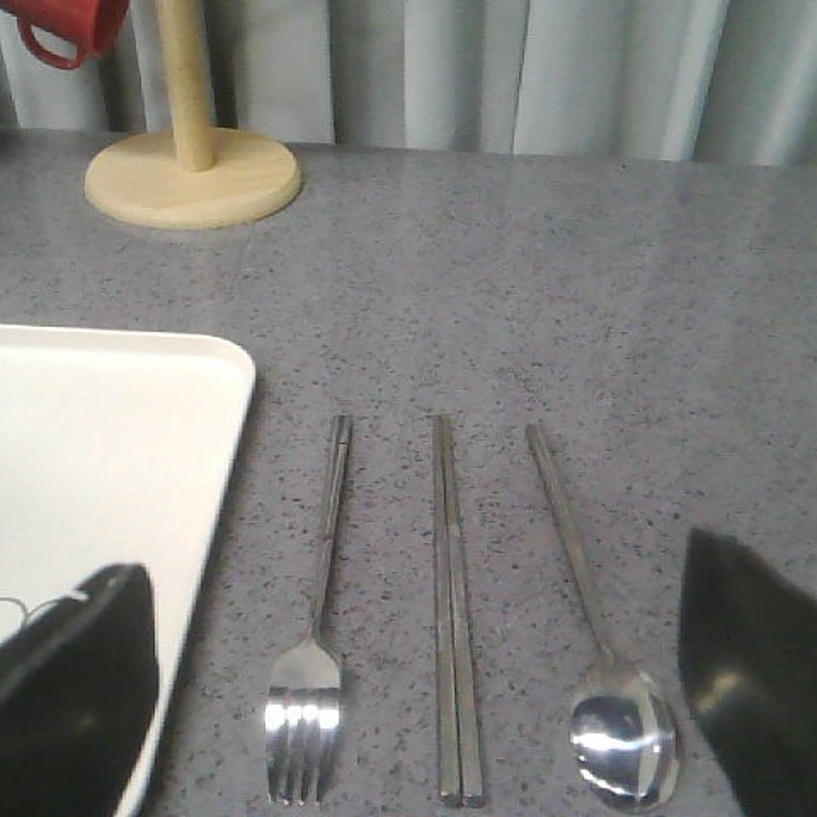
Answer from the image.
Which vertical edge of the picture, left or right, is furthest from the white plate at pixel (x=41, y=458)?
right
Which way does the white plate at pixel (x=41, y=458) travel if it's shoved outward, away from the photo's middle, left or right?
left
Printed on a clear overhead transparency and flipped over, which side of the spoon at pixel (x=623, y=732) would the fork at pixel (x=302, y=715) show up on, left or right?
right
From the camera's view, does putting your hand on the left side of the spoon at pixel (x=623, y=732) and pushing move the spoon at pixel (x=623, y=732) toward the fork at pixel (x=302, y=715)?
no
